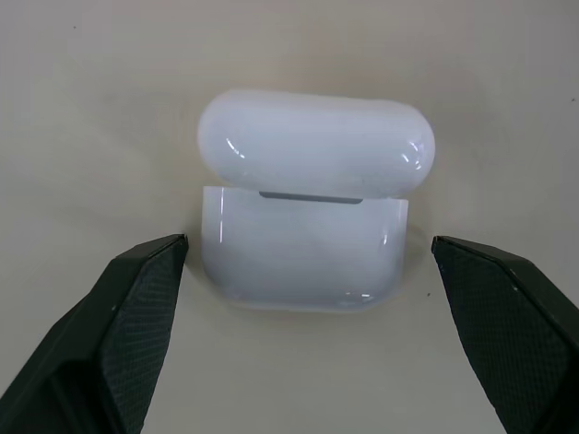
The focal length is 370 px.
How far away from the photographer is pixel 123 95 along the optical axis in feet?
0.32

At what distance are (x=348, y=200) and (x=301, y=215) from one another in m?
0.01

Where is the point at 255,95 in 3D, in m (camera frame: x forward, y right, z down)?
(0.069, -0.006, -0.023)

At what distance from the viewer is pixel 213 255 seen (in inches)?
3.46

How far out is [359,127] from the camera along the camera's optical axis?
6.9cm

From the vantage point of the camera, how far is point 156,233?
0.326ft

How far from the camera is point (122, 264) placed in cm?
7.0

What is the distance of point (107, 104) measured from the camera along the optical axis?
98mm

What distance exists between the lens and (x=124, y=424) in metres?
0.06

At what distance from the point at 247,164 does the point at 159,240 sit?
0.04m

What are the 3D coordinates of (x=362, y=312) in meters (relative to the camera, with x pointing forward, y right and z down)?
(0.093, 0.019, 0.025)

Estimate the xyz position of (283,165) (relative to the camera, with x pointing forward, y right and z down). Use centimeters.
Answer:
(6.8, -0.1, -1.0)

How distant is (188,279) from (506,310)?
0.07m

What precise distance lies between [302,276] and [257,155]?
3.2cm

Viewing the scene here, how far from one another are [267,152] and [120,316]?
0.126ft

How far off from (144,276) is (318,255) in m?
0.04

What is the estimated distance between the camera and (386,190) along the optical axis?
71mm

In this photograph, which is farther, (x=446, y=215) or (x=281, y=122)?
(x=446, y=215)

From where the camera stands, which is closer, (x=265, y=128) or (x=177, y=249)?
(x=265, y=128)

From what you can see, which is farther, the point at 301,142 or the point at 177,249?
the point at 177,249

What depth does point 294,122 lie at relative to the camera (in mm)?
69
